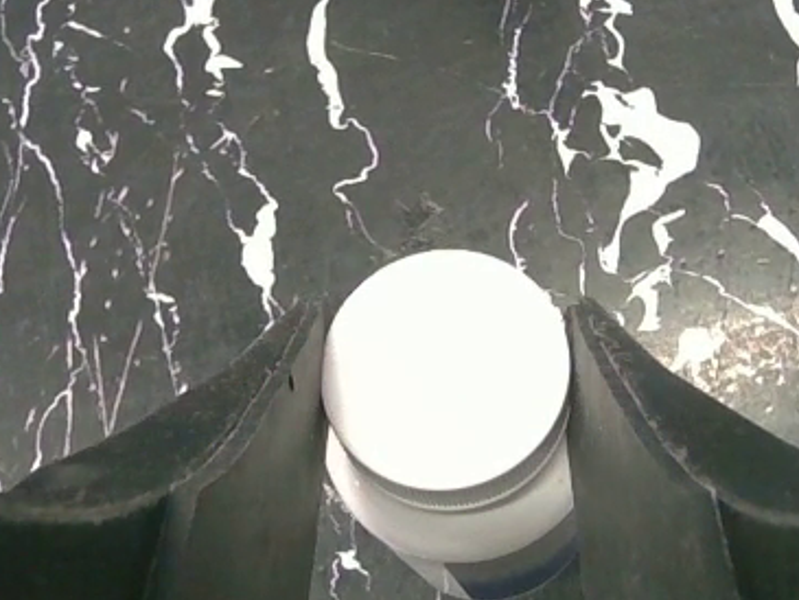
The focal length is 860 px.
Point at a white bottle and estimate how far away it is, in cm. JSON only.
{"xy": [445, 377], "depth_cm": 13.0}
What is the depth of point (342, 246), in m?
0.269
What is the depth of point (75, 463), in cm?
8.1
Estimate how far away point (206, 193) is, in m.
0.287
